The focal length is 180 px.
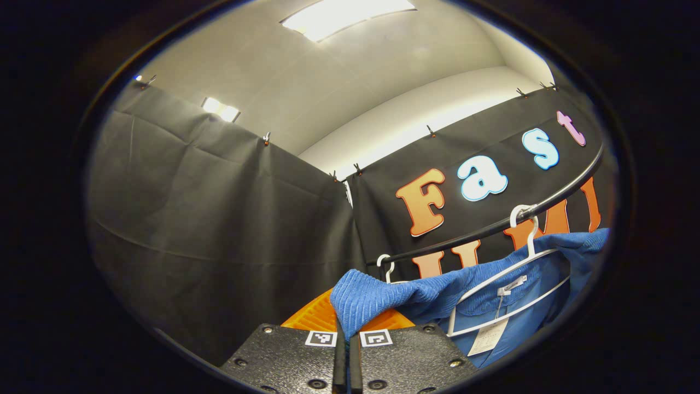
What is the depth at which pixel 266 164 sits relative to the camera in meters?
0.661

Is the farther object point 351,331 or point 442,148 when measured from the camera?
point 442,148

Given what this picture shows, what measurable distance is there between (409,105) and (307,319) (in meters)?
2.132

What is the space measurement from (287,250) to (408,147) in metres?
0.858

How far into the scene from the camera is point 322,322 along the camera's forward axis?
81 millimetres

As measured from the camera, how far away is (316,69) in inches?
53.11

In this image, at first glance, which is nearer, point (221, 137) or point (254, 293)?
point (254, 293)

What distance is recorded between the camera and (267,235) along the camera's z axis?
0.523 metres

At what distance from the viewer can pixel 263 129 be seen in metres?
1.918

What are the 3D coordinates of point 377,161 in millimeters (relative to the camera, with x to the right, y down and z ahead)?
(175, -266, 1044)

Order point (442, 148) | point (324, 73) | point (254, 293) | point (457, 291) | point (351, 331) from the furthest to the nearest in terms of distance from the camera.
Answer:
point (324, 73) → point (442, 148) → point (254, 293) → point (457, 291) → point (351, 331)

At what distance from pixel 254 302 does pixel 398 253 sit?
662 mm

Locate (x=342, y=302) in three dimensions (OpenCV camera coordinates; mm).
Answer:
(-4, 77, 96)

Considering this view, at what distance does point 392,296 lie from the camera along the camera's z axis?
0.101 metres

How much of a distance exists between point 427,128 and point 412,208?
22.31 inches

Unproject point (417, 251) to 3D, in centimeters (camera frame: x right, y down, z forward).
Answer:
(14.4, 12.5, 33.5)

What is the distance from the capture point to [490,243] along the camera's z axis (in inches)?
20.19

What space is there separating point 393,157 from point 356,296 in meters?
0.973

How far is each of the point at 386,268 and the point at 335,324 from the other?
367 mm

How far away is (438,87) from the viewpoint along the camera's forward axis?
1.400 meters

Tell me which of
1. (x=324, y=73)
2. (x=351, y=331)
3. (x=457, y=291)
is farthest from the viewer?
(x=324, y=73)

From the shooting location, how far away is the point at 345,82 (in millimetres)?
1591

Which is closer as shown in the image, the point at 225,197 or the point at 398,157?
the point at 225,197
